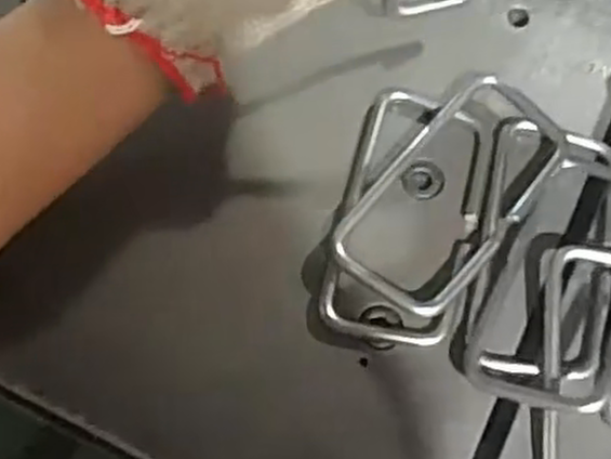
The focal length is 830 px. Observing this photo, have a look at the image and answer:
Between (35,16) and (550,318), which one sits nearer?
(35,16)

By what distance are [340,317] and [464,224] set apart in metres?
0.064

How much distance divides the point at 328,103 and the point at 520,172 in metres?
0.083

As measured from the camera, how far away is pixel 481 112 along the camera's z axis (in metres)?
0.347

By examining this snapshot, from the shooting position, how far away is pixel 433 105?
1.119ft

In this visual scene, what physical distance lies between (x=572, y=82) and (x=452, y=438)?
0.529ft

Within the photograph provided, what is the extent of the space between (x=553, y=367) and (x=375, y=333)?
6.6cm

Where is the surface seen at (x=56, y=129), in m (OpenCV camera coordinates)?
(-0.079, -0.032, 0.262)

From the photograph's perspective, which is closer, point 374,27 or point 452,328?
point 452,328

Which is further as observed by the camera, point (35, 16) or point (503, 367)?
point (503, 367)

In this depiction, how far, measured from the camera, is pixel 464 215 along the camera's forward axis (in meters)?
0.331

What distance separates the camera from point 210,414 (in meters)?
0.304

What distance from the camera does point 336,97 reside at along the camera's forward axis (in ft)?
1.135

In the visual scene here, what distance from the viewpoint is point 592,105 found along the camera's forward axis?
1.156ft

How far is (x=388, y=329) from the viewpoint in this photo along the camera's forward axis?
1.035ft

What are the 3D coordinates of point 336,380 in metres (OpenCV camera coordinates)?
(0.012, 0.057, 0.311)

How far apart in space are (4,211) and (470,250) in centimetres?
17.2

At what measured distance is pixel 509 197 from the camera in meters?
0.330

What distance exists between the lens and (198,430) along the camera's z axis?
0.302m

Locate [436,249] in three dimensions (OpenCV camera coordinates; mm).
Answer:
(52, 8, 327)

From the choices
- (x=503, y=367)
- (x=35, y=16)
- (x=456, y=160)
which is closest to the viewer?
(x=35, y=16)

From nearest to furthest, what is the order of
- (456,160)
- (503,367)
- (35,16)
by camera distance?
1. (35,16)
2. (503,367)
3. (456,160)

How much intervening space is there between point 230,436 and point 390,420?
59 mm
